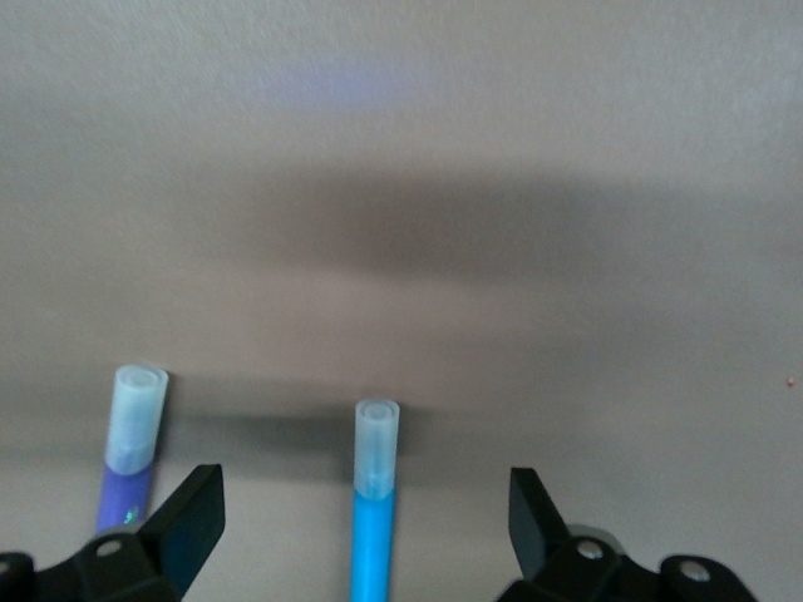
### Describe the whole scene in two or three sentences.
Two capped markers, one light blue and one purple, lie on a plain greyish surface with soft shadows across it. Two black gripper fingers reach in from the bottom edge, with the light blue marker between them and the purple one partly behind the left finger. A tiny reddish speck is visible near the right edge.

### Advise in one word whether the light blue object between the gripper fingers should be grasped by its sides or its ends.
Sides

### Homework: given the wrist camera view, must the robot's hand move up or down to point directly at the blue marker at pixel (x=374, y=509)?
Down.

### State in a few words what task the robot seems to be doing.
Picking up a marker

